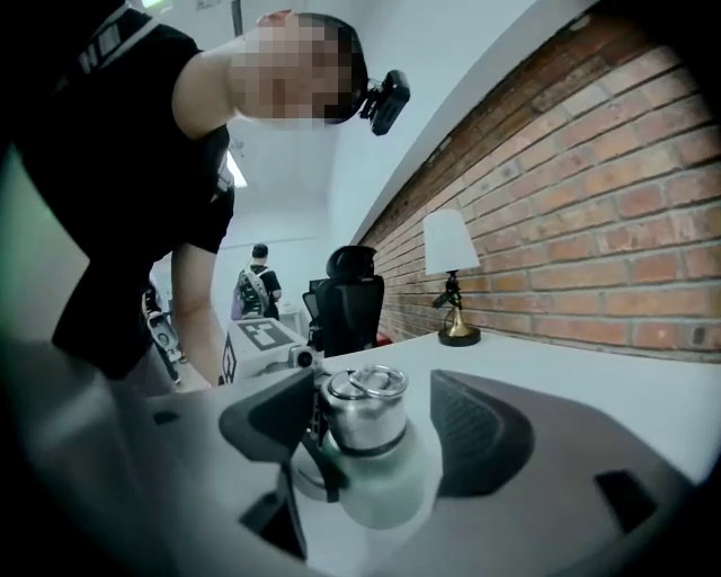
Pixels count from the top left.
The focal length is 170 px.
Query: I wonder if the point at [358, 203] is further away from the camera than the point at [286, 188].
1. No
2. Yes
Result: 1
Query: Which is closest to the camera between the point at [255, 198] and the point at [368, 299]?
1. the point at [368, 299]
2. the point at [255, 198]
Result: 1
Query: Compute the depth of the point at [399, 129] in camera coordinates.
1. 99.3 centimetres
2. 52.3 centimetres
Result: 2
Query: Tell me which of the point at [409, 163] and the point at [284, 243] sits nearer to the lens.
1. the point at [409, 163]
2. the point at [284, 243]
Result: 1
